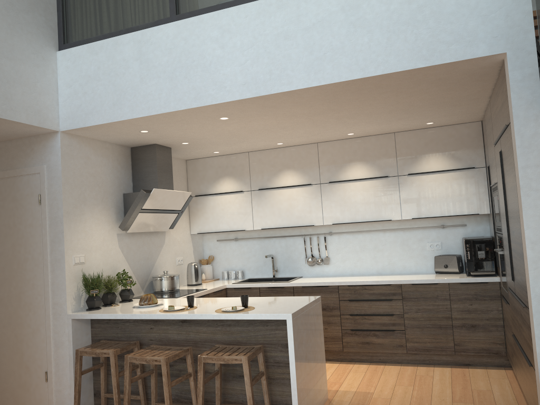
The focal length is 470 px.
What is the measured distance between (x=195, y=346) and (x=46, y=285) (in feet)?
4.64

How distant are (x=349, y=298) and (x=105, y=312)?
2430mm

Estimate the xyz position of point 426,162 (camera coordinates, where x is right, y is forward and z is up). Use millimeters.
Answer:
(1647, 4926, 419)

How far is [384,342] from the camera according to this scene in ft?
15.6

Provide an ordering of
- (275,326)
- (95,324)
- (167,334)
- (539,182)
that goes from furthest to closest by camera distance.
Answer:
(95,324) > (167,334) > (275,326) > (539,182)

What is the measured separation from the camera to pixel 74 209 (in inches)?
161

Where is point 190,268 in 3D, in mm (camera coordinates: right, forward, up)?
(-929, 5477, -775)

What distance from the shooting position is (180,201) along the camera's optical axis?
5105mm

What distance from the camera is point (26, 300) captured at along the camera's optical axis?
4075 millimetres

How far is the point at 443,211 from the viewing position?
4847mm

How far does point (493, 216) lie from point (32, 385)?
4.40 meters

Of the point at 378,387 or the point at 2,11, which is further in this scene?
the point at 378,387

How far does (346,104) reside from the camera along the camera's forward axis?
3763 millimetres

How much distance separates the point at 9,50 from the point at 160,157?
1682 mm

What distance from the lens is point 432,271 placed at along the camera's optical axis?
17.0ft

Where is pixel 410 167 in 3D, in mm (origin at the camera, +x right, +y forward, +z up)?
(1497, 4982, 368)

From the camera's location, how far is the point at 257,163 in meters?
5.61

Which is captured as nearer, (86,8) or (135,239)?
(86,8)

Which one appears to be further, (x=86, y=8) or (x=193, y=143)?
(x=193, y=143)

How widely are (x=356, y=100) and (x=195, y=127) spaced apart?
1.46 metres

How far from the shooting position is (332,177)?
528cm

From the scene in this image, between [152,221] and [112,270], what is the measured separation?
674mm

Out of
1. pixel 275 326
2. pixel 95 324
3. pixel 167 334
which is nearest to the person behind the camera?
pixel 275 326
